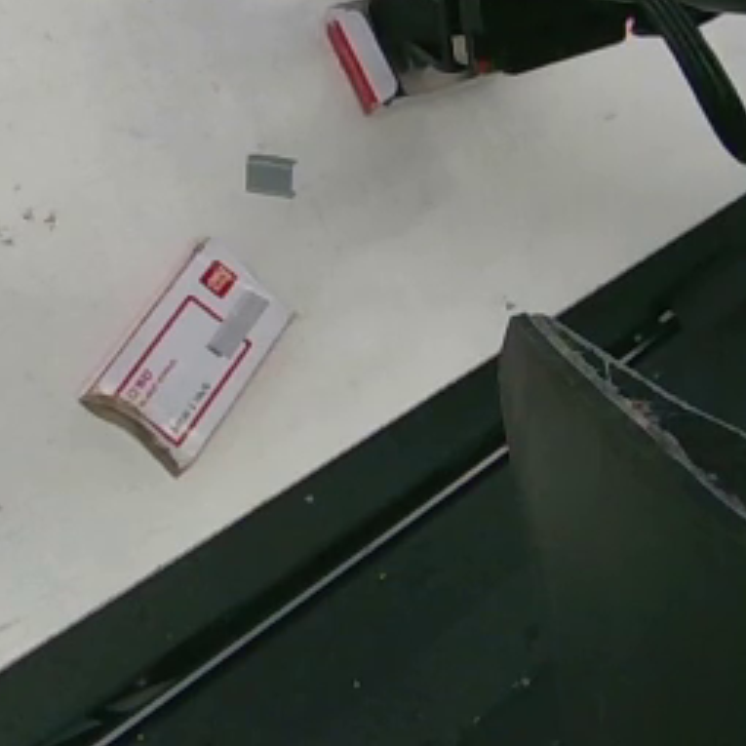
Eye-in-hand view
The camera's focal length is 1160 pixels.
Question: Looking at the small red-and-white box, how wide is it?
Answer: 3.9 cm.

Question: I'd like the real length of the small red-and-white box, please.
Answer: 6.3 cm.

